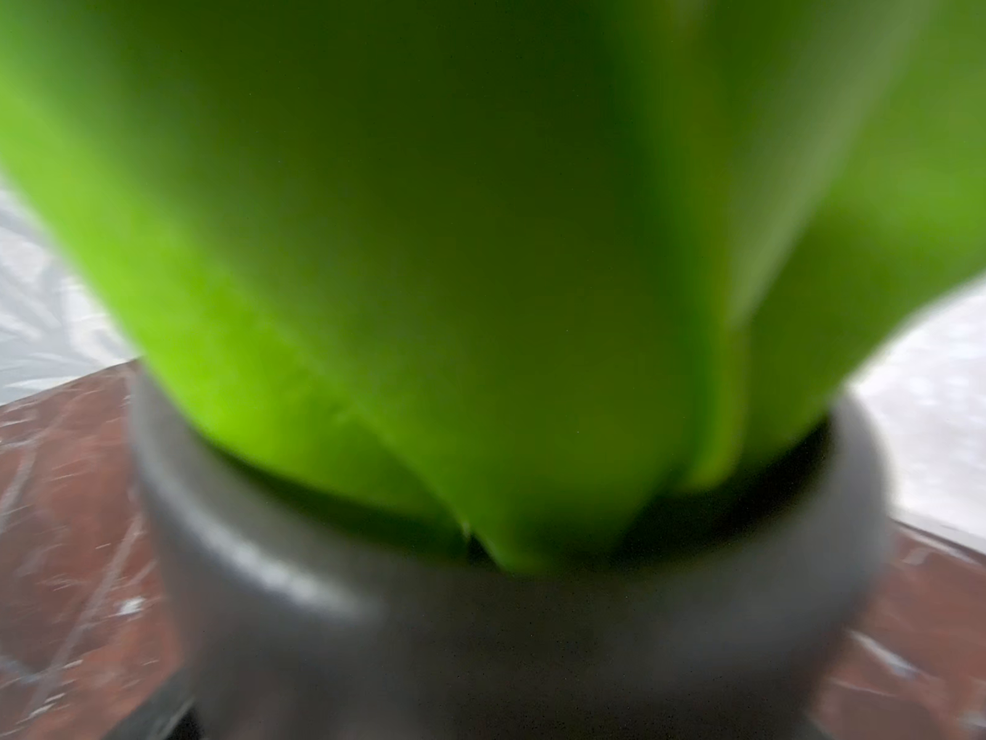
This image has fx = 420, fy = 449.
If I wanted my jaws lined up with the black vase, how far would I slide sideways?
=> left: 7 millimetres
